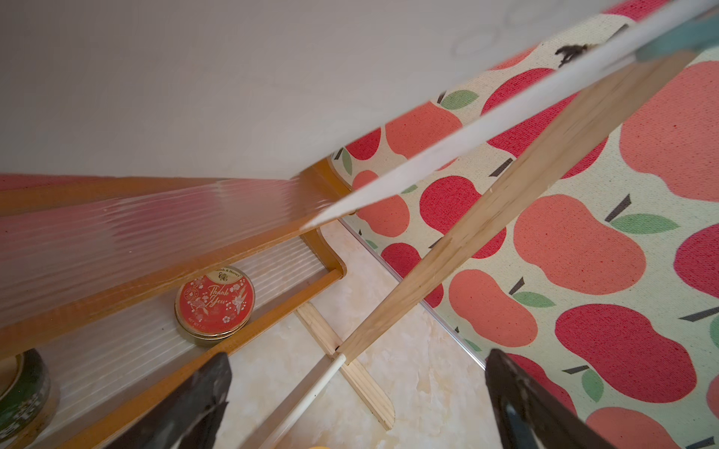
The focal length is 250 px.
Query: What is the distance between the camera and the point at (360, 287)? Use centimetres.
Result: 52.3 centimetres.
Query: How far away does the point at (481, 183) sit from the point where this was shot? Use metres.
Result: 0.498 metres.
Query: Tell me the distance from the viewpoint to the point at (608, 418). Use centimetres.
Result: 47.8 centimetres.
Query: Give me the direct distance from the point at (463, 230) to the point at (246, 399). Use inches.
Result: 12.9 inches.
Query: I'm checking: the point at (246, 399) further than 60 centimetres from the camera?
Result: No.
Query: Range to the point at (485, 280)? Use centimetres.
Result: 54.3 centimetres.
